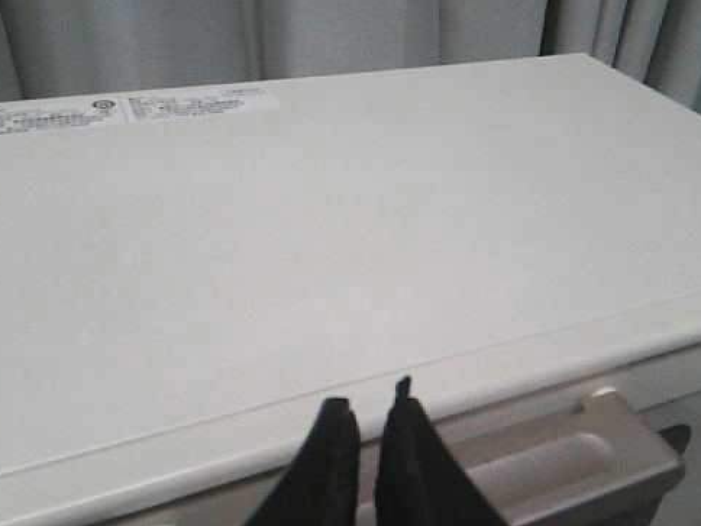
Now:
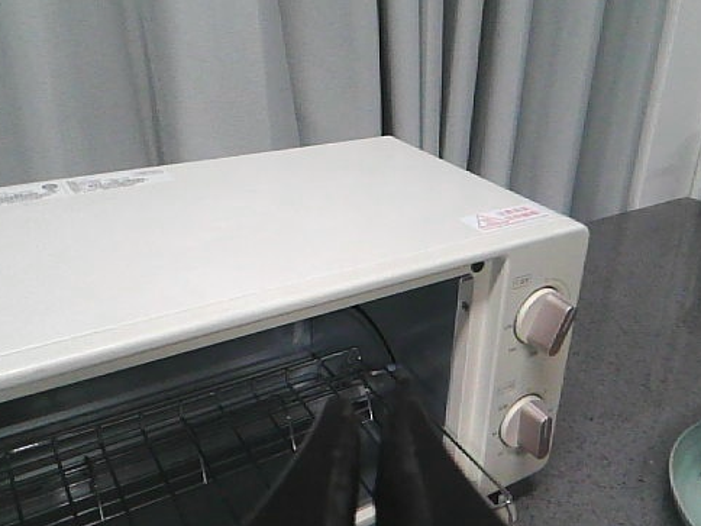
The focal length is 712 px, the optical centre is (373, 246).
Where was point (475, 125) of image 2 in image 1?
[662, 30]
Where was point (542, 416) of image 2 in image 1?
out of view
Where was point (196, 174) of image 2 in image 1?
[312, 99]
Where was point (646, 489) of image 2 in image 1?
out of view
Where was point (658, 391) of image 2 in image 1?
out of view
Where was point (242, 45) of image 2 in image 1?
out of view
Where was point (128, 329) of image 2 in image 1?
[191, 440]
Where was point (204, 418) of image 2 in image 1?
hidden
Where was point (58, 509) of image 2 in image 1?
out of view
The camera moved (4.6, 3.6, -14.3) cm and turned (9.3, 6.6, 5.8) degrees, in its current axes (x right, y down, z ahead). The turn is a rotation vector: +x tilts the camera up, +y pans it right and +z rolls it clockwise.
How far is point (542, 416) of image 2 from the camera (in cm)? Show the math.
Match in image 1: out of view, so can't triangulate
Estimated depth ≈ 41.6 cm
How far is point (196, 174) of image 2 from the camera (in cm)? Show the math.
Match in image 1: (312, 99)
Lens distortion: small
With the camera's turn undone = (312, 99) rotated by (-9.3, -6.6, -5.8) degrees = (221, 226)
Parallax in y = 226 − 174 = 52 px
Pixels from centre = 226 − 246 = -20 px
Depth = (focal length × move down − pixels from centre × move ahead) / parallax = (712 × 3.6 − (-20) × (-14.3)) / 52 = (2563.2 − 286) / 52 = 2277.2 / 52 = 43.8 cm
